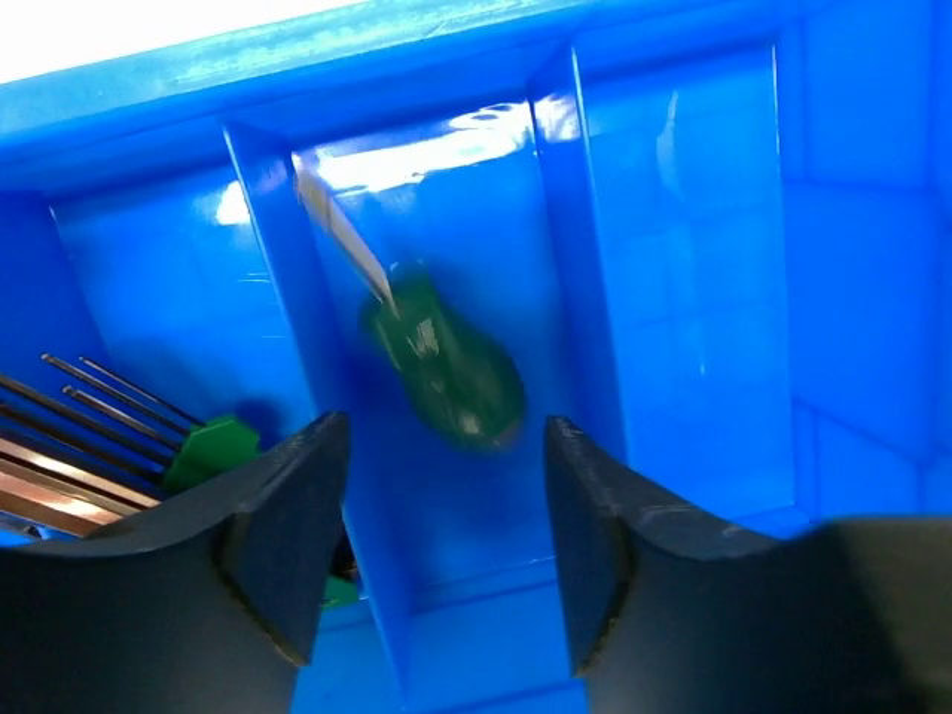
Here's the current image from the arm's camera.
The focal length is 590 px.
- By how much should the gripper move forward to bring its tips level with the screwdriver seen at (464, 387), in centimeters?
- Something like 2.8 centimeters.
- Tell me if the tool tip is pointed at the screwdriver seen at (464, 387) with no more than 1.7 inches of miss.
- Yes.
